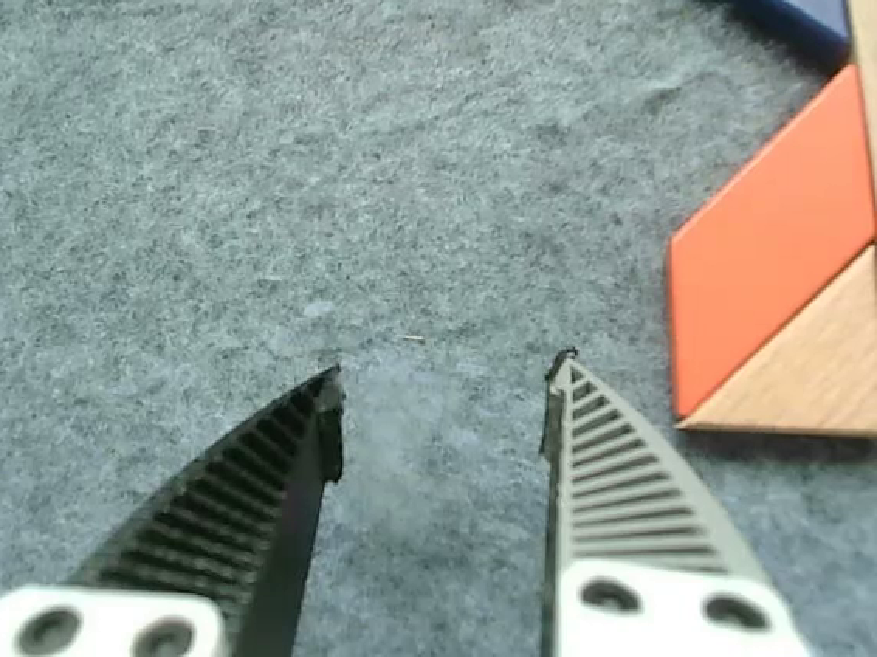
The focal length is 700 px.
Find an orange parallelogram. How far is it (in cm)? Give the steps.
Location: (781, 230)
Endpoints: (719, 193), (817, 294)
Apparent size = sqrt((817 - 719)^2 + (294 - 193)^2) = 141 px
Real size: about 2.5 cm
Depth = focal length * real size / apparent size = 700 * 2.5 / 141 = 12.4 cm
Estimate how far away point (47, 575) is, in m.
0.165
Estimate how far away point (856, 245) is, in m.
0.125
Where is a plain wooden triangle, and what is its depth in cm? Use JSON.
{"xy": [809, 381], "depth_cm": 12.4}
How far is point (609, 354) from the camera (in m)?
0.142
